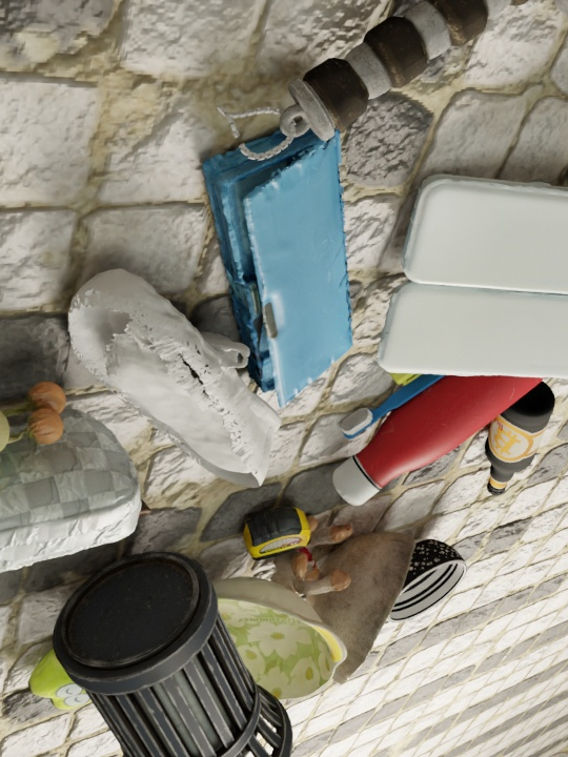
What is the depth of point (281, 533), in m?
0.946
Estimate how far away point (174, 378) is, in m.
0.659
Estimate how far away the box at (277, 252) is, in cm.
69.4
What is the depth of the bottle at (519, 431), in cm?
110.4
